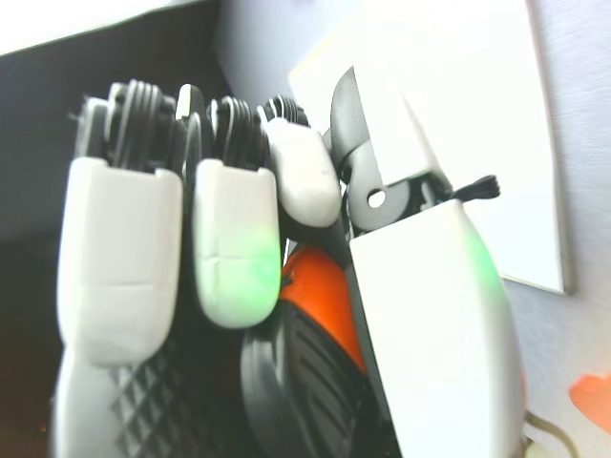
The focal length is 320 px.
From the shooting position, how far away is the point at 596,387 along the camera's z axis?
0.870 feet
